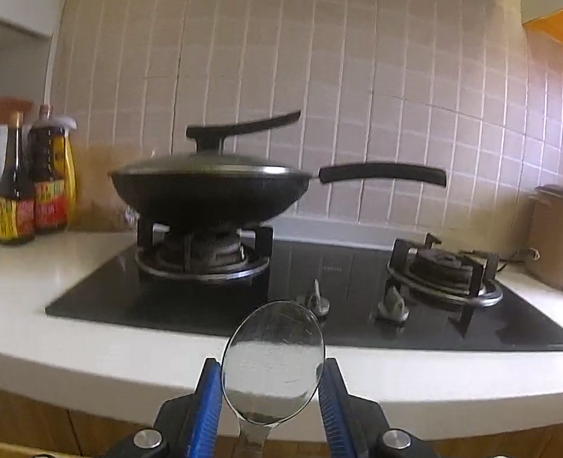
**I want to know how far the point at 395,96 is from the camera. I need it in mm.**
The depth of the point at 395,96 is 782 millimetres.

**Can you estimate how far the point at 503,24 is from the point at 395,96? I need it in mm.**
The segment joining the point at 395,96 and the point at 503,24 has a length of 425 millimetres.

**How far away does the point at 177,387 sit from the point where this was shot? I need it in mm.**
The point at 177,387 lies at roughly 262 millimetres from the camera.

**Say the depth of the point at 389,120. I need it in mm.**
The estimated depth of the point at 389,120 from the camera is 794 millimetres.

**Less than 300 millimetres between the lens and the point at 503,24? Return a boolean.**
False

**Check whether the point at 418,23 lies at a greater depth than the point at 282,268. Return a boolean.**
True

